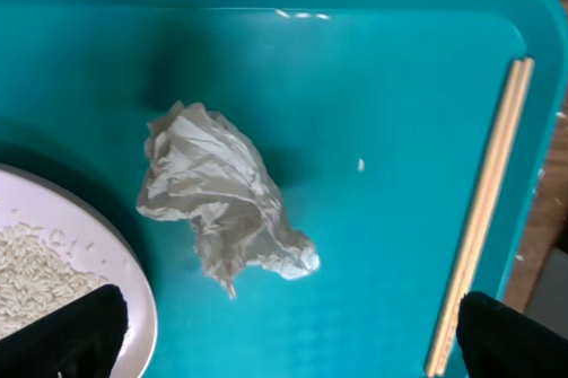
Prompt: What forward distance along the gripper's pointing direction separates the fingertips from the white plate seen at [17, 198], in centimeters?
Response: 8.2 cm

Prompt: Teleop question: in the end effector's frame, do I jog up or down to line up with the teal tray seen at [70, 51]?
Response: Up

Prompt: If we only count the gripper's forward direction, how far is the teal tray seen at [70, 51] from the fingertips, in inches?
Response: 3.8 in

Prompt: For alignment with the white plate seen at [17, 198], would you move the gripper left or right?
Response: Left

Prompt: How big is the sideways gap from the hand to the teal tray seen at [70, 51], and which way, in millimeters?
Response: 98 mm left

